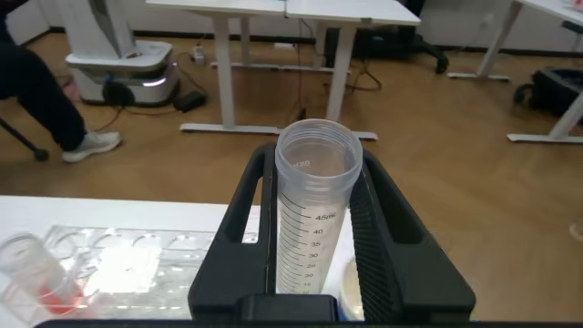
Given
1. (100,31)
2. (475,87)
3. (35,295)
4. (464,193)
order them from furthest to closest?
1. (475,87)
2. (100,31)
3. (464,193)
4. (35,295)

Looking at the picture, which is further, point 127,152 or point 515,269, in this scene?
point 127,152

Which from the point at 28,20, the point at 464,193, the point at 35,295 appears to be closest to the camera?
the point at 35,295

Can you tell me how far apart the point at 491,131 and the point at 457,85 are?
0.692 meters

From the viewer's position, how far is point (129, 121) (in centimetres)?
181.3

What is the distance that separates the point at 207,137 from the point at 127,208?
53.64 inches

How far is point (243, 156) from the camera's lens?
5.349ft

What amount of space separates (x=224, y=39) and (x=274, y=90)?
829 mm

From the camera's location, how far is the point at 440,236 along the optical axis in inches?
51.02

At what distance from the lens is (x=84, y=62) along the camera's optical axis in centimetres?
176.6

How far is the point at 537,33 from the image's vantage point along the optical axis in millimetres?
3001

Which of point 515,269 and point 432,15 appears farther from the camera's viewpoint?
point 432,15

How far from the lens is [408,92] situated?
230.8 centimetres

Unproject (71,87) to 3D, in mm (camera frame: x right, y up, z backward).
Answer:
(-1551, 566, -2087)

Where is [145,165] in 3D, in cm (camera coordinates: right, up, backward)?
(-74.4, 1.0, -152.6)

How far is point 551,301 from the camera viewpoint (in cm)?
109.9

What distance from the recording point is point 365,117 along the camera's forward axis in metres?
2.005

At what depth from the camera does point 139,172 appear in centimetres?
148.4

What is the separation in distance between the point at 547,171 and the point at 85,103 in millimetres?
2866

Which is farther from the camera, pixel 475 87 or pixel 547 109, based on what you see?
pixel 475 87

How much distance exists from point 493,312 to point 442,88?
6.061 ft

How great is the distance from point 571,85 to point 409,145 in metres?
1.303

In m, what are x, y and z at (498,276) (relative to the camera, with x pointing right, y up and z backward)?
(0.833, -0.434, -1.162)
